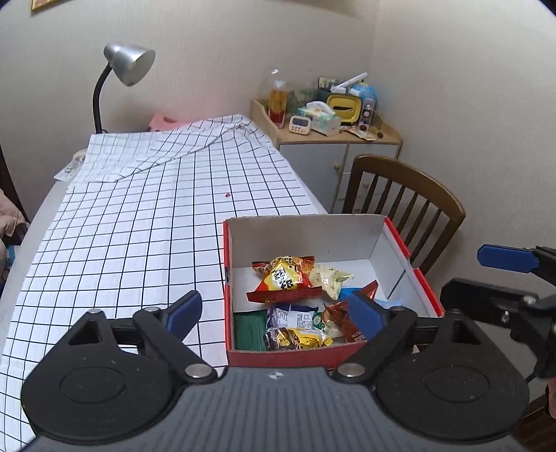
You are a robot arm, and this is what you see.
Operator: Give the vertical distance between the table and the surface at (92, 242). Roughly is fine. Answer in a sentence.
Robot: The surface at (92, 242) is 0mm above the table.
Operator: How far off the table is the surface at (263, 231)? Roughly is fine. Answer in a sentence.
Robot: The surface at (263, 231) is 85mm above the table.
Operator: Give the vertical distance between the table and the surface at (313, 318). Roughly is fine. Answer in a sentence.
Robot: The surface at (313, 318) is 26mm above the table.
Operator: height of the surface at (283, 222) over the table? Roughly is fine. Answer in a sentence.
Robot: The surface at (283, 222) is 101mm above the table.
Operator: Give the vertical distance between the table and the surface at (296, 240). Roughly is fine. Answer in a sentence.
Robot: The surface at (296, 240) is 64mm above the table.
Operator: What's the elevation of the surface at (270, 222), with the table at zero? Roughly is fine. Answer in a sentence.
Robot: The surface at (270, 222) is 102mm above the table.
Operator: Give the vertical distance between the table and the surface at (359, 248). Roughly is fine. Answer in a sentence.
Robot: Relative to the table, the height of the surface at (359, 248) is 38mm.
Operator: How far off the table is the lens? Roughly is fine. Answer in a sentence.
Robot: The lens's height over the table is 365mm.
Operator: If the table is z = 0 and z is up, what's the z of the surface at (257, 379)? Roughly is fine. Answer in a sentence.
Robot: The surface at (257, 379) is 301mm above the table.
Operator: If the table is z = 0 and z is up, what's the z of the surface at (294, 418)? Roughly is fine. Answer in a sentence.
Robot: Measured up from the table, the surface at (294, 418) is at 308mm.
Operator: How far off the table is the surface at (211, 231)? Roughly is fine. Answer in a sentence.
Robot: The surface at (211, 231) is 0mm above the table.
